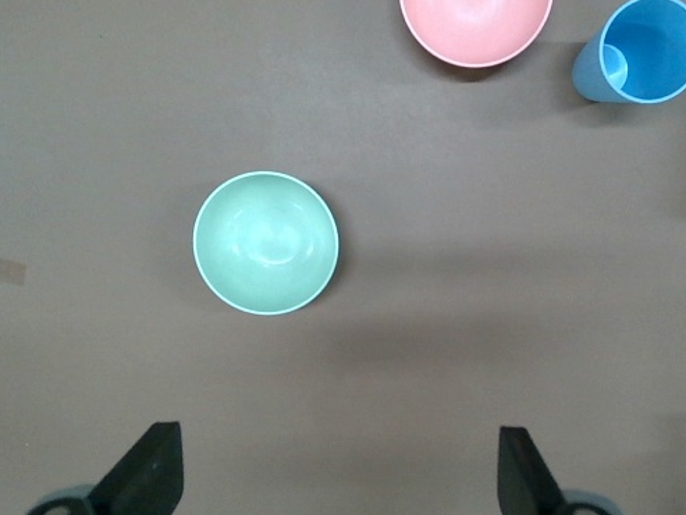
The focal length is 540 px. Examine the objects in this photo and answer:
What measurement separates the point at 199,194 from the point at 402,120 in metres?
0.221

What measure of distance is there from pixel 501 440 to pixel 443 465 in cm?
48.6

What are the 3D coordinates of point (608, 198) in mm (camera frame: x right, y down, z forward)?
(270, -60, 527)

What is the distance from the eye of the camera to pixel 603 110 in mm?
514

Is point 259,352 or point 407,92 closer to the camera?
point 407,92

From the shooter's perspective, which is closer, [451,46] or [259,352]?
[451,46]

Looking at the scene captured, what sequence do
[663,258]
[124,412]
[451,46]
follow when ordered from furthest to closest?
[124,412], [663,258], [451,46]

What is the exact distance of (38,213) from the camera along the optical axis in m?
0.576

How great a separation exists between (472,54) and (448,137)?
0.081 meters

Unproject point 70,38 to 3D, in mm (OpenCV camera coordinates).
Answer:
(-270, -218, 544)

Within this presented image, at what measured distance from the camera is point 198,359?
1.940 feet

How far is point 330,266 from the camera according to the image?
1.705 feet

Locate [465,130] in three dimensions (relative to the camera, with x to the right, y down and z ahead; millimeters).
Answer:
(123, -127, 528)

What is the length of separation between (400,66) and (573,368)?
0.362 m

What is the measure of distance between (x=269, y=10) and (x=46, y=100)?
0.798ft

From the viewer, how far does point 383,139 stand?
0.537 m

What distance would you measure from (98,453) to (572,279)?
548mm

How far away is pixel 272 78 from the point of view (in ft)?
1.756

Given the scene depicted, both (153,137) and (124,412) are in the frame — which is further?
(124,412)

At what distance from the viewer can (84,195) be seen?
570mm

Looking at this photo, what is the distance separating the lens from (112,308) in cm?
58.8

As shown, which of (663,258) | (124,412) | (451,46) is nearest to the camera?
(451,46)

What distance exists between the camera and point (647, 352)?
1.804 ft
